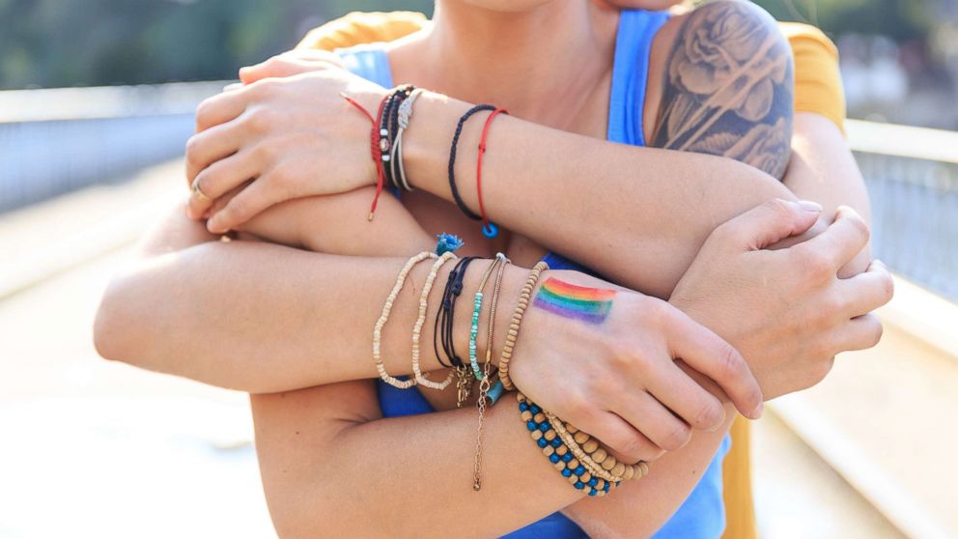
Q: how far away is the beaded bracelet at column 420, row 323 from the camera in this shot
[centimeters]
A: 67
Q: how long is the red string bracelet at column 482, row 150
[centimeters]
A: 7
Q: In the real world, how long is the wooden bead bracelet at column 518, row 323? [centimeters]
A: 6
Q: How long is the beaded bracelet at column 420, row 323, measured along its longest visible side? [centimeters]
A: 6
